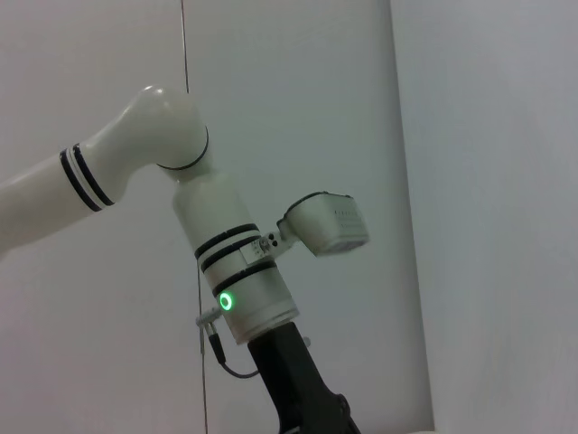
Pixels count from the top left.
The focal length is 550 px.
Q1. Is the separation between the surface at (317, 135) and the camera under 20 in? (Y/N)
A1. N

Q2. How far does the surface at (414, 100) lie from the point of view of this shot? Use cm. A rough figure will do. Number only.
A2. 78

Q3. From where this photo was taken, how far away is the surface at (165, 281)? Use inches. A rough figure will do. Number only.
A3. 30

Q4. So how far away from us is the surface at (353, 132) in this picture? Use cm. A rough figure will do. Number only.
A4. 82

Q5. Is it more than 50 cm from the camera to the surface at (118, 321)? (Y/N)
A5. Y

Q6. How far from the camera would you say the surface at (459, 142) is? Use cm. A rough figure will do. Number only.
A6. 70

